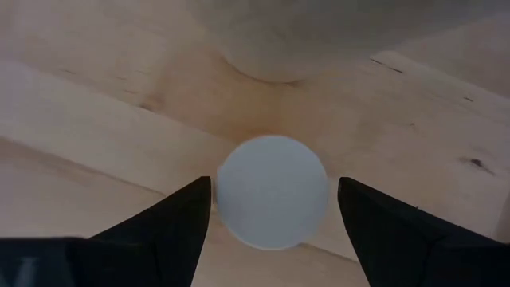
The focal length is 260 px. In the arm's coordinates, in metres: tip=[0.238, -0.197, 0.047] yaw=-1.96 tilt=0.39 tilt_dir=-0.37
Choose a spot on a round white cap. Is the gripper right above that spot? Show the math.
Round white cap: at (272, 191)
Where the gripper would land: (280, 191)
Gap right in the image ≈ -0.005 m
Gap up in the image ≈ 0.001 m
Image right, in the arm's axes = (cos(yaw), sin(yaw)) = (cos(-1.96), sin(-1.96)) = (-0.379, -0.925)
Image up, in the arm's axes = (-sin(yaw), cos(yaw)) = (0.925, -0.379)
Move = gap right × image right + gap up × image up = -0.005 × (-0.379, -0.925) + 0.001 × (0.925, -0.379) = (0.003, 0.004) m
New position = tip + move = (0.238, -0.197) + (0.003, 0.004) = (0.241, -0.193) m
Length of the move = √(0.003² + 0.004²) = 0.005 m
Lined up (within 0.02 m)? 0.005 < 0.02, so yes
